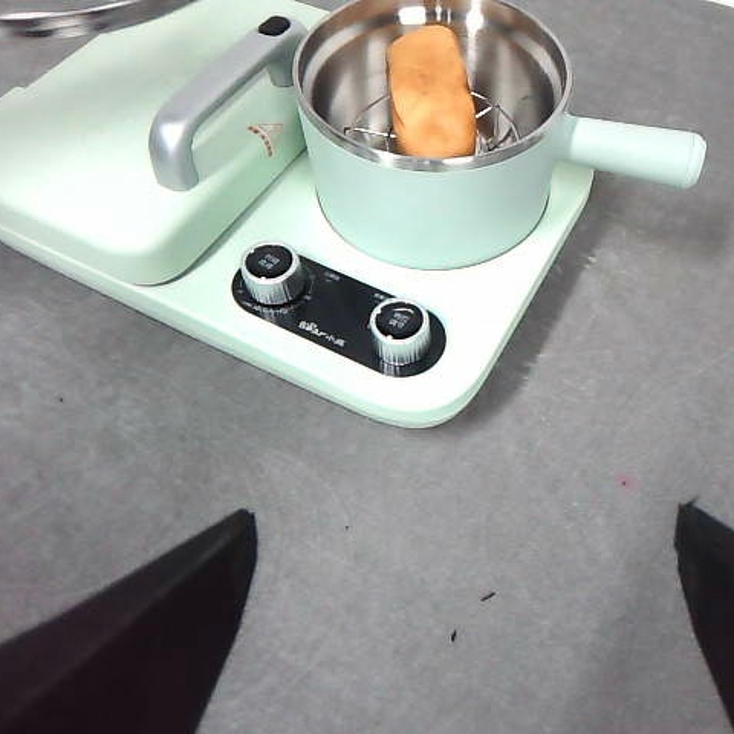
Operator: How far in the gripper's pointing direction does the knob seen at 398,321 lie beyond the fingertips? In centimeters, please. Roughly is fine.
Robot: 26 cm
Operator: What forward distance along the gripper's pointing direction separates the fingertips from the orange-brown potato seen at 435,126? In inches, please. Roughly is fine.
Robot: 12 in
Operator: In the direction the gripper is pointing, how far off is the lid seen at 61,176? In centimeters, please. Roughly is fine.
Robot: 32 cm
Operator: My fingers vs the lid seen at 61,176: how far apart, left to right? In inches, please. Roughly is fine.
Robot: 9 in left
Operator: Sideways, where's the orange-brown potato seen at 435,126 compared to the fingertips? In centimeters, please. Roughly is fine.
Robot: 2 cm left
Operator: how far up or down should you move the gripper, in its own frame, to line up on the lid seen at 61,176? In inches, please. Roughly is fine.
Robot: 1 in up
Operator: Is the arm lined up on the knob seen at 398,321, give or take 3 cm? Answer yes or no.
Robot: no
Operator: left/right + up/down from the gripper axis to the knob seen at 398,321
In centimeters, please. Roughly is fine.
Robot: 4 cm left and 4 cm down
